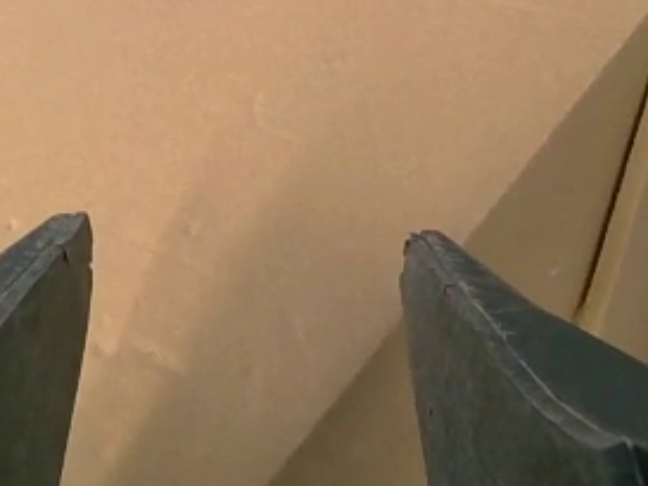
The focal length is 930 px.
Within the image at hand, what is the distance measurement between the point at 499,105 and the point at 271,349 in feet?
0.244

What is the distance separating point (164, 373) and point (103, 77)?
0.103 meters

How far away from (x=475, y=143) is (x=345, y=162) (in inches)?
1.07

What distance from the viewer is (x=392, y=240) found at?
0.180 m

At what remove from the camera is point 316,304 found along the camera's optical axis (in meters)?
0.172

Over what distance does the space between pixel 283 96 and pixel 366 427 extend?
8.5 cm

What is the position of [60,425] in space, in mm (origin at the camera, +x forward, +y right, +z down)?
(134, -38, 26)

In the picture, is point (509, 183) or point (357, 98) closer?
point (509, 183)

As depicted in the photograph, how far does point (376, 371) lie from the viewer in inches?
6.48

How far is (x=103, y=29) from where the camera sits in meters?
0.257

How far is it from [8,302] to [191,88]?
12.9 cm

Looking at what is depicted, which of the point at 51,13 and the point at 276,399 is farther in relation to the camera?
the point at 51,13

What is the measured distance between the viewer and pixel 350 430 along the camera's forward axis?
0.531 feet

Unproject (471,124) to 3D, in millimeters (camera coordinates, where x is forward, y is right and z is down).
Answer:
(197, 31, -25)

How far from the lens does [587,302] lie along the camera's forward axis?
227 millimetres

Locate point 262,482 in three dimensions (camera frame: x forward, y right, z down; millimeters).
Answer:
(149, -10, 37)

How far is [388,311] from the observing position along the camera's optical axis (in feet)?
0.553

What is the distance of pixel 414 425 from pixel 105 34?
0.472 ft

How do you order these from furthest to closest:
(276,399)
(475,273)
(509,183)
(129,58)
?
(129,58) → (509,183) → (276,399) → (475,273)

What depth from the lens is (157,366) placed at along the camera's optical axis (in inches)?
6.66

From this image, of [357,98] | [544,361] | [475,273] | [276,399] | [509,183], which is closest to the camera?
[544,361]

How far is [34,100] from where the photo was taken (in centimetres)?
24.1

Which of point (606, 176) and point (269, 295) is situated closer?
point (269, 295)
